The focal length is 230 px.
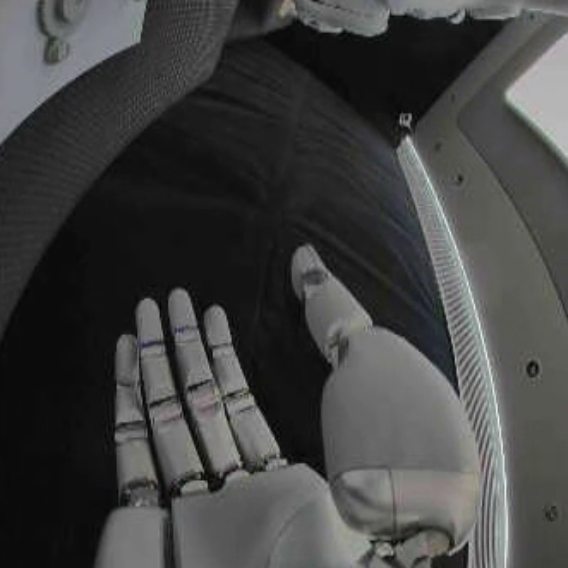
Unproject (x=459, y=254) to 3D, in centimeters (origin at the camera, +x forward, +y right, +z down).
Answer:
(151.8, 136.2, -23.6)

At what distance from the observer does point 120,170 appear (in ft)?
1.968

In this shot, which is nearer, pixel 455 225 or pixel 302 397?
pixel 302 397

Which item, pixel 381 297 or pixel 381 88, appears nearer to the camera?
pixel 381 297

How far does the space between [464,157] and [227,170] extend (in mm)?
2064

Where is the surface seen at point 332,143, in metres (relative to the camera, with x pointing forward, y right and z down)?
(1.409, 0.303, -0.739)

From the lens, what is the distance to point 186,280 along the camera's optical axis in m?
0.600

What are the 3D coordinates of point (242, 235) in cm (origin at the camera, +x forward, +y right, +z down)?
(76.1, -13.5, -12.9)

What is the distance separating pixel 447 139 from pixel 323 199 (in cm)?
180.7

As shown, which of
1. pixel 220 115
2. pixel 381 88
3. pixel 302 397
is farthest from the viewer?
pixel 381 88

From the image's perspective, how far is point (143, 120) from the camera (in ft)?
1.108

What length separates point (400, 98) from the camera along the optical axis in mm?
2098

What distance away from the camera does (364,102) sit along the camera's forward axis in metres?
2.078

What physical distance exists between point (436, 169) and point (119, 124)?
2464mm

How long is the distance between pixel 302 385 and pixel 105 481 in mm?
572

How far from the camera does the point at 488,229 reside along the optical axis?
52.43 inches

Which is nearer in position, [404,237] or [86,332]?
[86,332]

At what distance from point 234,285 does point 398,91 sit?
257.2 centimetres

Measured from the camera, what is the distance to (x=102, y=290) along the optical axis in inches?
18.39

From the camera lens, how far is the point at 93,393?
38.0cm

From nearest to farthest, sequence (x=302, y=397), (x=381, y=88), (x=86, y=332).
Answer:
1. (x=86, y=332)
2. (x=302, y=397)
3. (x=381, y=88)

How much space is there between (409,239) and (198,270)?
1463 mm

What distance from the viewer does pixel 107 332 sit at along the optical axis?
44.4 cm
